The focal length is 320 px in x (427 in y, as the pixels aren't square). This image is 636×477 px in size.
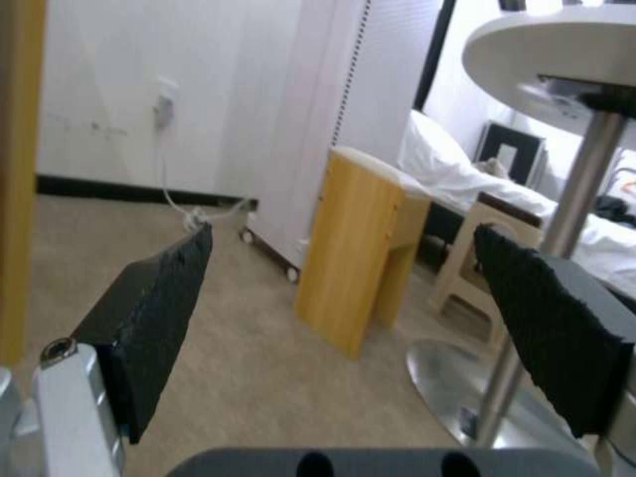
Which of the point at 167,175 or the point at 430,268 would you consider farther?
the point at 430,268

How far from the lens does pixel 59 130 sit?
1.050 m

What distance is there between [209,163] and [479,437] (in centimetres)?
131.2

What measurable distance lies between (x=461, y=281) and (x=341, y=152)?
1.025 m

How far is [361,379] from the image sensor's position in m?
0.843

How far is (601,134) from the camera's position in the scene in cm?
86.4

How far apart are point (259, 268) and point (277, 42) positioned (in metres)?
0.882

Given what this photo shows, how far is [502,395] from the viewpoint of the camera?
0.930 metres

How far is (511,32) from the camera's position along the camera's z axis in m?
0.682

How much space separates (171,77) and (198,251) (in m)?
1.354

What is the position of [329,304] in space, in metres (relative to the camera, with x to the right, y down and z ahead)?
(0.030, 0.141, 0.936)

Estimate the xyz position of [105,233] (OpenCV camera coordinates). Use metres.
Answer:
(-0.670, -0.015, 1.002)

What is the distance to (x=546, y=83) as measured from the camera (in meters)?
0.838

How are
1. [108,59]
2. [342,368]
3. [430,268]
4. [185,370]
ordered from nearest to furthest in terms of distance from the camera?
[185,370]
[342,368]
[108,59]
[430,268]

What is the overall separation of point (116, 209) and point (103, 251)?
0.303m

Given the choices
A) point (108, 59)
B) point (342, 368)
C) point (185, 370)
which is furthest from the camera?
point (108, 59)

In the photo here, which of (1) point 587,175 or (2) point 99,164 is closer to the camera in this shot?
(1) point 587,175

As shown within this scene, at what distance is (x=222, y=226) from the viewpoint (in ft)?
4.543

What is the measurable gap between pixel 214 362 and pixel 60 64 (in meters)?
0.897

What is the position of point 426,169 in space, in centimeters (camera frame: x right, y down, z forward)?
(72.2, -35.4, 216.7)

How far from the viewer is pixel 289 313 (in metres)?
0.990

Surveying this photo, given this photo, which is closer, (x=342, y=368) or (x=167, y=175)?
(x=342, y=368)

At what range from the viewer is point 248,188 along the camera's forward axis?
5.626 feet
